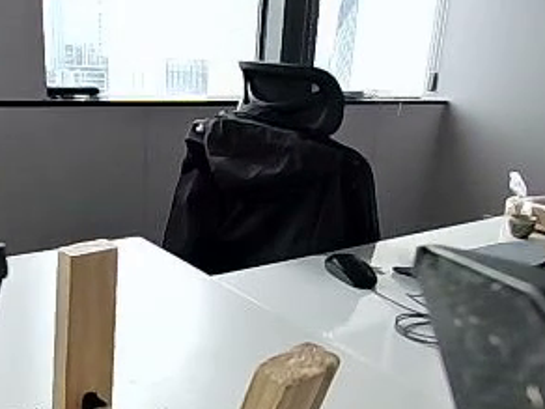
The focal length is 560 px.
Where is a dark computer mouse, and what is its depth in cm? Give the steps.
Location: (353, 271)
Opposite edges: (328, 258), (376, 282)
Span in pixels = sqrt((376 - 328)^2 + (282 - 258)^2) = 54 px
Actual span ≈ 9.0 cm
Depth = focal length * actual span / span in pixels = 560 * 9.0 / 54 = 93.3 cm
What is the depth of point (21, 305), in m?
0.788
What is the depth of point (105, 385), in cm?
35.4
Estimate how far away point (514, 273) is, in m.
0.076
